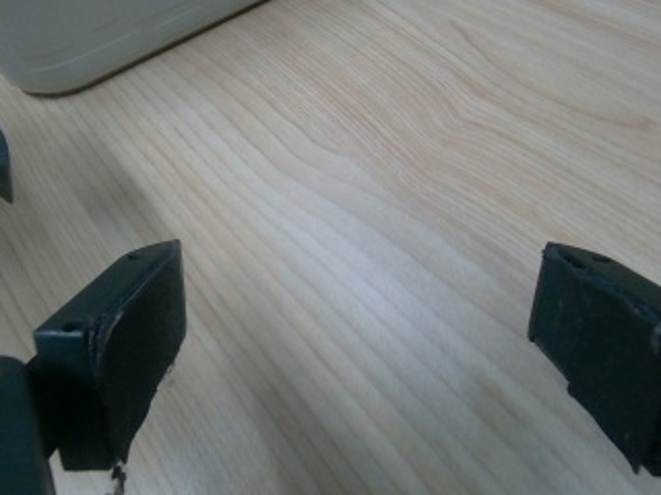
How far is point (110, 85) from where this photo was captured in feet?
0.665

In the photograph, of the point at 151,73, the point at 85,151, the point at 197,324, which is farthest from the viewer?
the point at 151,73

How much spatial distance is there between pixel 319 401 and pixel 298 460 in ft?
0.051

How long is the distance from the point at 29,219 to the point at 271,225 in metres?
0.091

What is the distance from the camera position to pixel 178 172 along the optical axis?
0.556 feet

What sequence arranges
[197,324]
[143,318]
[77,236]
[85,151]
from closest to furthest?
[143,318]
[197,324]
[77,236]
[85,151]

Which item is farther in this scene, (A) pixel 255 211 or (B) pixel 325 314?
(A) pixel 255 211

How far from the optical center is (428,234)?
0.148m

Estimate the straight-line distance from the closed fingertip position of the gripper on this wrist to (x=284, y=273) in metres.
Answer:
0.035

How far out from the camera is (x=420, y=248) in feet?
0.474

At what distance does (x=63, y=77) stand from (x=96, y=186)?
64 millimetres

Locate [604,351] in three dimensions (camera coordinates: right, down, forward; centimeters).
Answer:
(4.6, 1.8, 7.7)

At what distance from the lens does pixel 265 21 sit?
225mm

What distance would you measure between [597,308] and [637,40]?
0.589ft

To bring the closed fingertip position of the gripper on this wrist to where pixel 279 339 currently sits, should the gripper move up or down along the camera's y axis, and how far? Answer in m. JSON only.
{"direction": "down", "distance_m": 0.020}

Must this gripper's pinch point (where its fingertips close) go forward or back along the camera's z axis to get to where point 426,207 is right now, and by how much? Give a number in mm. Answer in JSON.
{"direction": "forward", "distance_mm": 41}

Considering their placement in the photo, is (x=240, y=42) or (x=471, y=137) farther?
(x=240, y=42)

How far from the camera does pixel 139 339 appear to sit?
0.226 feet

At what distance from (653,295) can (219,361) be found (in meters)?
0.102

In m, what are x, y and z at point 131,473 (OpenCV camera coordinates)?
(-0.051, 0.058, 0.112)

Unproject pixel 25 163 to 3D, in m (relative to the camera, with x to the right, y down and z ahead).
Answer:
(-0.124, -0.034, 0.177)

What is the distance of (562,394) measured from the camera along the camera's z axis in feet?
0.385

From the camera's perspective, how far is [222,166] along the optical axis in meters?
0.170

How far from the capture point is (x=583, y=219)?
147 millimetres

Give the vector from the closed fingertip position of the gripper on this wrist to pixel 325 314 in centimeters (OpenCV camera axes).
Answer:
(-0.6, 1.4, 2.1)

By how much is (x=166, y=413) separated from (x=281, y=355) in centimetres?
3.5

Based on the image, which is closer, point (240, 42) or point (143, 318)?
point (143, 318)
